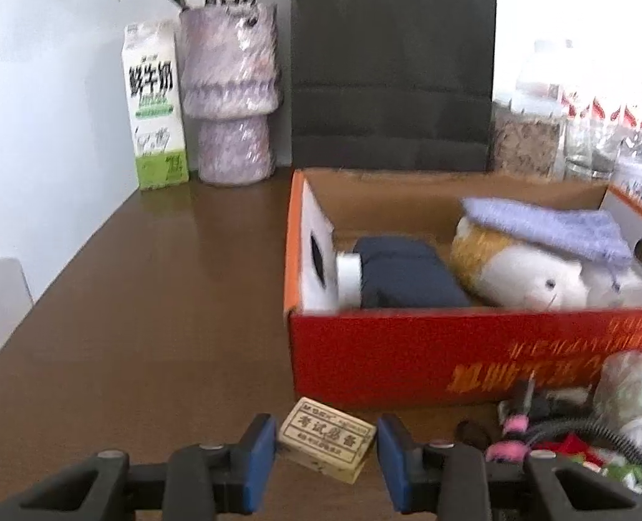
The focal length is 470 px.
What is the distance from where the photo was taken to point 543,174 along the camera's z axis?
23.51 inches

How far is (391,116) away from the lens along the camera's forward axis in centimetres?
56.8

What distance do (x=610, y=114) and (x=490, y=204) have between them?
41.4 cm

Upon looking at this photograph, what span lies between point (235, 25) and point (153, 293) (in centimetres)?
33.8

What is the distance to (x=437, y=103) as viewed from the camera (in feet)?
1.820

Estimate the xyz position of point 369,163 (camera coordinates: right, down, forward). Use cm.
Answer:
(6.1, -12.6, 59.3)

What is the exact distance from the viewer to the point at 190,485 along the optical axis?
0.255ft

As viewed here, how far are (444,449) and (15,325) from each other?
3.456 ft

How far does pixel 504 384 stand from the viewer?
0.822ft

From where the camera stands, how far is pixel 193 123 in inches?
24.74

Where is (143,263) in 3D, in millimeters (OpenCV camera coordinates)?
(-172, 1, 430)

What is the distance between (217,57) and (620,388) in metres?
0.530

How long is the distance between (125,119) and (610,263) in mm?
684

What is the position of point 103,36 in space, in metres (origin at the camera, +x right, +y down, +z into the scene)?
(-0.336, -0.358, 0.611)

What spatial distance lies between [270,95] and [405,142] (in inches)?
7.16

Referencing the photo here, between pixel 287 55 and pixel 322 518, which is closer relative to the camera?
pixel 322 518

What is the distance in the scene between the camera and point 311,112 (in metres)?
0.569

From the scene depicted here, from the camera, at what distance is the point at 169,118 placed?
0.588 m

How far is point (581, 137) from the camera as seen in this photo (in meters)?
0.588

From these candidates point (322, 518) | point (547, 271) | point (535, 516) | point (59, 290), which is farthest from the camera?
point (59, 290)

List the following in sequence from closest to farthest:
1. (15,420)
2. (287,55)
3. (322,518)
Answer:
(322,518)
(15,420)
(287,55)

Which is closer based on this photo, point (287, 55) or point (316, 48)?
point (316, 48)

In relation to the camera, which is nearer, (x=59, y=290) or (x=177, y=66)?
(x=59, y=290)
